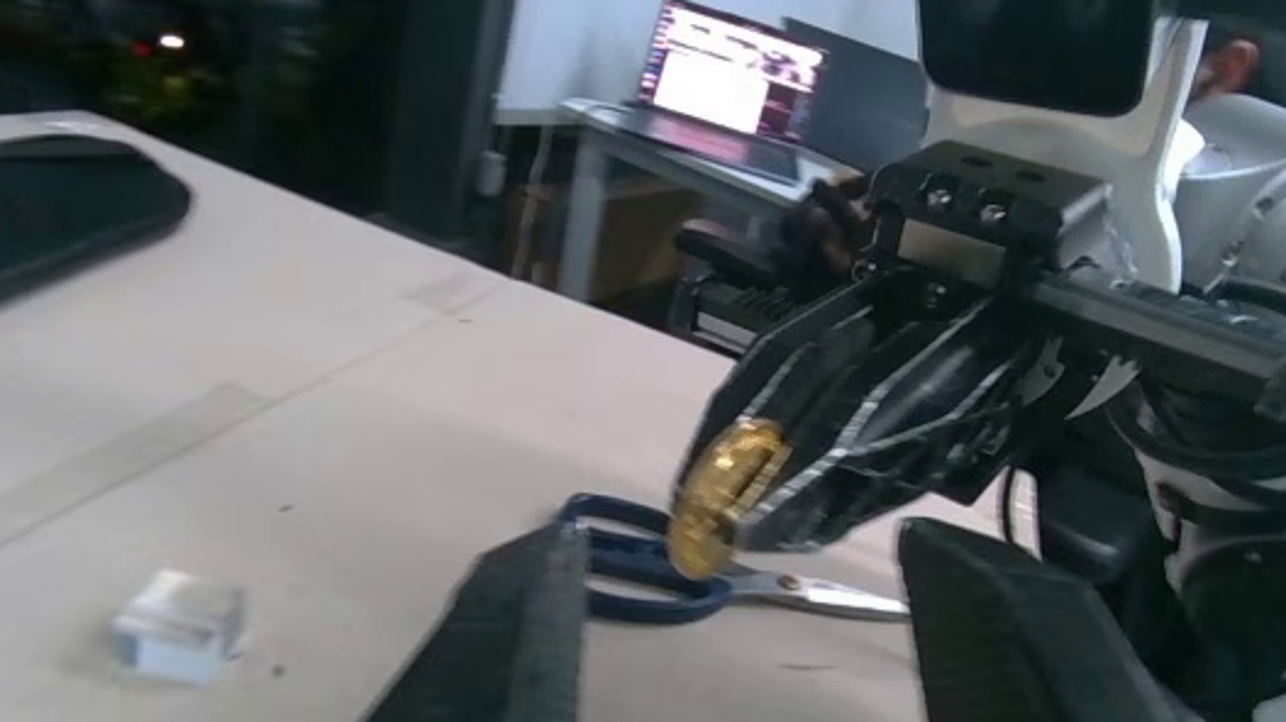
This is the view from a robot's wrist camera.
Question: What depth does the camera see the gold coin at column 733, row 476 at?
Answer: 4.8 inches

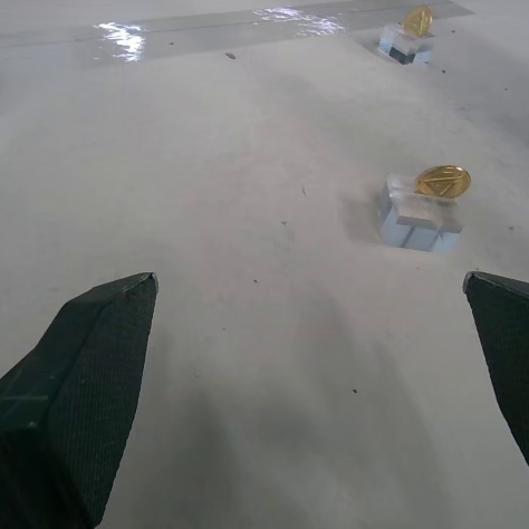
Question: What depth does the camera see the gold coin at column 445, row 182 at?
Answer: 7.4 inches

